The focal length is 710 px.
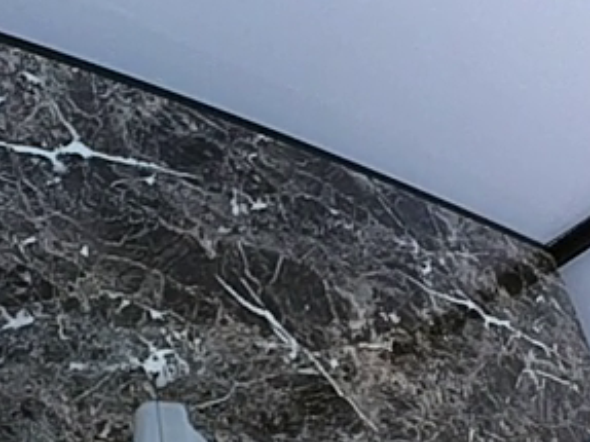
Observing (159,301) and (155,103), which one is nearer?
(159,301)

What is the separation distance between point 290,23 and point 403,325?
28.0cm

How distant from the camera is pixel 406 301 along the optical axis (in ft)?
2.112

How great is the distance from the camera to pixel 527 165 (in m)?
0.848

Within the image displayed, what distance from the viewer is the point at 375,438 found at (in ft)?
1.684

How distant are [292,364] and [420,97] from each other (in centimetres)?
33.2

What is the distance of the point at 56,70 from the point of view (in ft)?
1.646

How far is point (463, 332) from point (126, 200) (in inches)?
14.83

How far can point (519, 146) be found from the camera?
2.674ft

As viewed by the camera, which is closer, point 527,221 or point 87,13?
point 87,13

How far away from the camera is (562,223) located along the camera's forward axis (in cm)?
100.2

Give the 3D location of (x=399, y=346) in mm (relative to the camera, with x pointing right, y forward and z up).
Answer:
(91, 599, -107)

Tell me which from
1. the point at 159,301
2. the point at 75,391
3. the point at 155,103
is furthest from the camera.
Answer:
the point at 155,103

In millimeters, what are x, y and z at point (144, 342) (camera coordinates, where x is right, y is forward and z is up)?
(-91, 419, -74)

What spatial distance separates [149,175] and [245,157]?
11.6 centimetres

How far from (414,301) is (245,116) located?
0.768 ft

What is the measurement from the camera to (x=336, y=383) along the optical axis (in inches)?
20.36

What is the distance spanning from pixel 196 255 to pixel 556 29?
0.433 m

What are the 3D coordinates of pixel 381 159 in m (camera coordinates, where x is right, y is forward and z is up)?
(0.095, 0.768, 0.067)

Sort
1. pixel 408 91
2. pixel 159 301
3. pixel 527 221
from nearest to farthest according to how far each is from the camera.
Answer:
1. pixel 159 301
2. pixel 408 91
3. pixel 527 221

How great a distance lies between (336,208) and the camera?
0.653 meters

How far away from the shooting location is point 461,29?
25.04 inches

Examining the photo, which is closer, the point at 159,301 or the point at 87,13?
the point at 159,301
